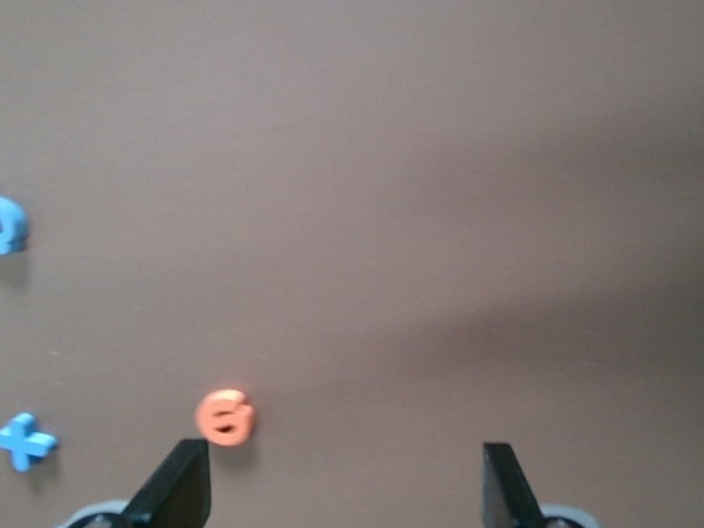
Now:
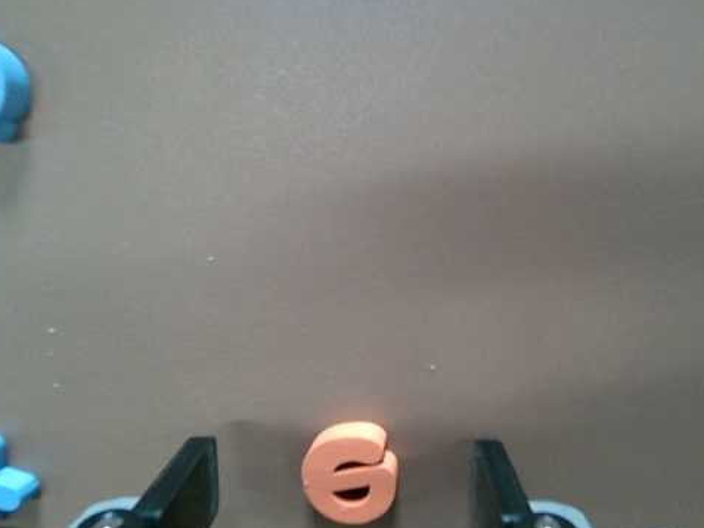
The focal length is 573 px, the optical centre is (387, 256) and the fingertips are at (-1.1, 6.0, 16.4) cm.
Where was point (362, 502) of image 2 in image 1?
[231, 433]
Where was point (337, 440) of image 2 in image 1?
[211, 401]
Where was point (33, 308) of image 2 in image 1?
[42, 342]
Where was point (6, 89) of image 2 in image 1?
[14, 226]
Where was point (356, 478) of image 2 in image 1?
[225, 421]
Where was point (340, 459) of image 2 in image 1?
[215, 411]
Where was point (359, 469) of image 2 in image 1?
[226, 415]
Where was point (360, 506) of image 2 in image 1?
[231, 435]
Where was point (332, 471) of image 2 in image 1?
[212, 417]
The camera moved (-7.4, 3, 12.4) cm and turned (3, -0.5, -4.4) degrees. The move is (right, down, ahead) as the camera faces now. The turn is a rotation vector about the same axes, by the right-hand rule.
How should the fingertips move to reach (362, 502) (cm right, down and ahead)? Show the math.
Same point in image 1: (231, 433)
Lens distortion: small
Corrected for the turn = (231, 433) rotated by (-3, 0.5, 4.4) degrees = (219, 453)
Disparity in x = 219 - 362 = -143 px
Pixels from centre = 219 - 387 = -168 px
Depth = (focal length × move right - pixels from centre × move ahead) / disparity = (573 × (-7.4) - (-168) × 12.4) / (-143) = (-4240.2 - (-2083.2)) / (-143) = -2157 / (-143) = 15.1 cm
Right of the camera = (x - centre x) × depth / focal length = (362 - 387) × 15.1 / 573 = -0.7 cm
Down from the camera = (y - centre y) × depth / focal length = (502 - 256) × 15.1 / 573 = 6.5 cm
From the fingertips = (right, down, depth) - fingertips = (-0.7, 6.5, 15.1) - (-1.1, 6.0, 16.4) = (0.4, 0.5, -1.3) cm
Between the fingers? yes
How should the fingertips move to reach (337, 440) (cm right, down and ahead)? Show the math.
Same point in image 1: (211, 401)
Lens distortion: small
Corrected for the turn = (211, 401) rotated by (-3, 0.5, 4.4) degrees = (202, 419)
Disparity in x = 202 - 337 = -135 px
Pixels from centre = 202 - 387 = -185 px
Depth = (focal length × move right - pixels from centre × move ahead) / disparity = (573 × (-7.4) - (-185) × 12.4) / (-135) = (-4240.2 - (-2294)) / (-135) = -1946.2 / (-135) = 14.4 cm
Right of the camera = (x - centre x) × depth / focal length = (337 - 387) × 14.4 / 573 = -1.3 cm
Down from the camera = (y - centre y) × depth / focal length = (440 - 256) × 14.4 / 573 = 4.6 cm
From the fingertips = (right, down, depth) - fingertips = (-1.3, 4.6, 14.4) - (-1.1, 6.0, 16.4) = (-0.2, -1.4, -2.0) cm
Between the fingers? maybe
